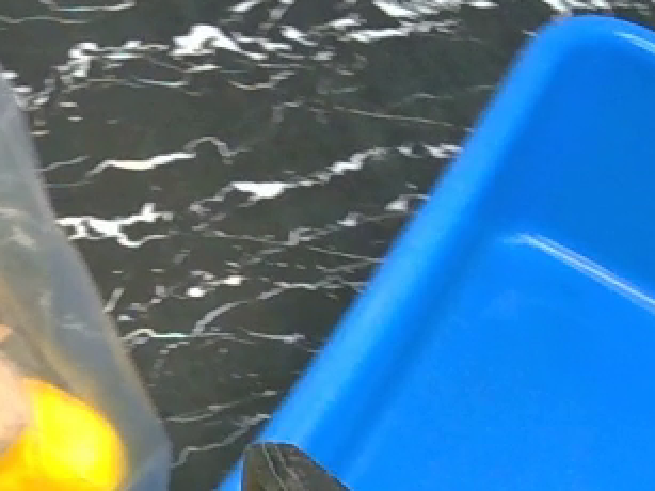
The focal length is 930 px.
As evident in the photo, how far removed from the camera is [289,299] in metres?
0.502

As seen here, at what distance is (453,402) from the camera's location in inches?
19.14

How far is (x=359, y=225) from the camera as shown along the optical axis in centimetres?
54.6

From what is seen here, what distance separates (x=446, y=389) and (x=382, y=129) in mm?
182

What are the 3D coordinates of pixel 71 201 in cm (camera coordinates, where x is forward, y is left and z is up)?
(50.5, 14.2, 2.5)

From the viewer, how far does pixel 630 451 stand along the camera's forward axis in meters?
0.495

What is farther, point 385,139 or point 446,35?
point 446,35

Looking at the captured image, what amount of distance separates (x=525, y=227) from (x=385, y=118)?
0.368ft

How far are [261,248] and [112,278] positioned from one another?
0.282 ft

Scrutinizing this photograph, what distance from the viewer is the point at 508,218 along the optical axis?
548 millimetres

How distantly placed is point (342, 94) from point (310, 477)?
1.640ft

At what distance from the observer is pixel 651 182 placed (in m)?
0.521

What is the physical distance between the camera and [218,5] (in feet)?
2.074

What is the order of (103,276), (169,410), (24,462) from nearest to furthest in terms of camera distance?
(24,462) < (169,410) < (103,276)

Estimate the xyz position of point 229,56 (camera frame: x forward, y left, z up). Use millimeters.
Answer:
(605, 65, 119)

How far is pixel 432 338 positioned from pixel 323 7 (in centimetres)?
26.2

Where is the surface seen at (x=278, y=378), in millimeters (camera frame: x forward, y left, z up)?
(472, 26, -68)

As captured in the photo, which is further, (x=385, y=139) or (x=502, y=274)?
(x=385, y=139)

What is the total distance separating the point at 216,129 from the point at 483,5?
23.2cm

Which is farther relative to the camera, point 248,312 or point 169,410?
point 248,312

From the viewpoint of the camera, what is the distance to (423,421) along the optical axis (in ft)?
1.558

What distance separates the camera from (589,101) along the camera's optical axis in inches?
19.88

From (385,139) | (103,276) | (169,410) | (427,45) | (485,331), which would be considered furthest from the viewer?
(427,45)
